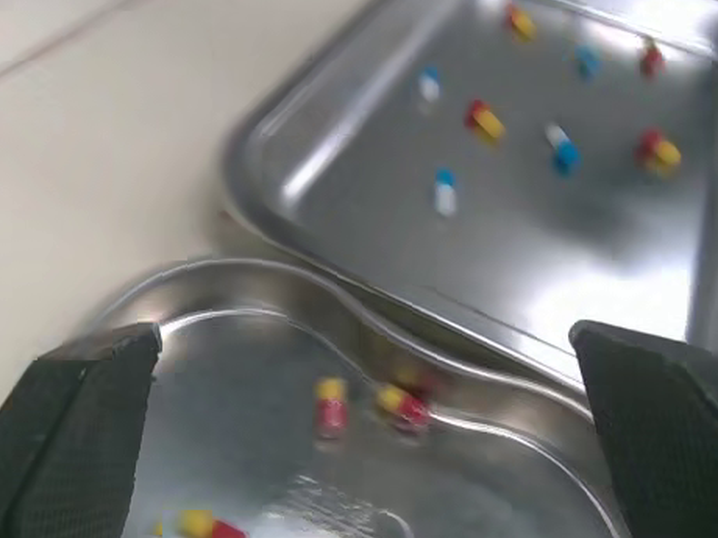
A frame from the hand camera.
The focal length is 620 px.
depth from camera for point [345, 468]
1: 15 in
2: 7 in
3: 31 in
2
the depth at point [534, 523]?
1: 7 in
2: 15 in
1
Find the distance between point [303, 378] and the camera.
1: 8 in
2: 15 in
1
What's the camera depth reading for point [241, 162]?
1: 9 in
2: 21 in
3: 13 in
1
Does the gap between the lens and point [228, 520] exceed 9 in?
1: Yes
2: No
2
